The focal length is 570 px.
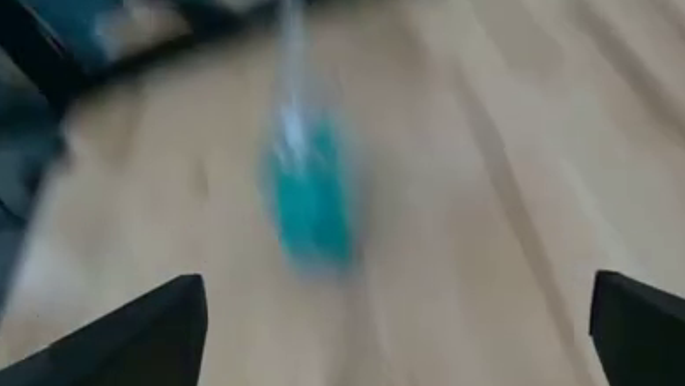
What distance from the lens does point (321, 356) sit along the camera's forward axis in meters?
0.330

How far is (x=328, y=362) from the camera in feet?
1.070

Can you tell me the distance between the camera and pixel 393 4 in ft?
1.794

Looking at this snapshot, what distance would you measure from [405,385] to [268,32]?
41.6 centimetres

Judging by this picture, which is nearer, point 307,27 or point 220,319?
point 220,319

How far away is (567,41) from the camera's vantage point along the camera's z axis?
42.7 centimetres

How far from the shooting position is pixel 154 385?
0.081m

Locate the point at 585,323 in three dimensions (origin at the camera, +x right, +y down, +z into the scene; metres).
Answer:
(0.123, 0.066, 0.286)

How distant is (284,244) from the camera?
1.229ft

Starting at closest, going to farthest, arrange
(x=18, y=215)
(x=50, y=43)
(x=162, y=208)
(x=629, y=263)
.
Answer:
(x=629, y=263) < (x=162, y=208) < (x=18, y=215) < (x=50, y=43)

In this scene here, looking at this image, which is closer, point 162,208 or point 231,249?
point 231,249

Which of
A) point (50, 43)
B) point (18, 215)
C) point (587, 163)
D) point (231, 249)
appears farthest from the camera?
point (50, 43)

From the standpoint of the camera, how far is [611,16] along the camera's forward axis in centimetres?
42.6

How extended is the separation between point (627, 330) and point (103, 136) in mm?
581

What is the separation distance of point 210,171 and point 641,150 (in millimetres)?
324

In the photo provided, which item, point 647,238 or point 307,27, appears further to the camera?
point 307,27

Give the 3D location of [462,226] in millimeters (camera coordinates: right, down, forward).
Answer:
(74, 21, 353)

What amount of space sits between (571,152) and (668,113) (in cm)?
6.2

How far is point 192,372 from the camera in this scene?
0.097 metres

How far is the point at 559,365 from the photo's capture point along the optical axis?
0.910 feet

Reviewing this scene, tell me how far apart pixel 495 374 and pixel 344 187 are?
0.154 metres

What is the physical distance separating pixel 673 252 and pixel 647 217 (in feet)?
0.086

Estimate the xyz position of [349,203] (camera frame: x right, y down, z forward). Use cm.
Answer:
(0.5, 0.7, 40.2)
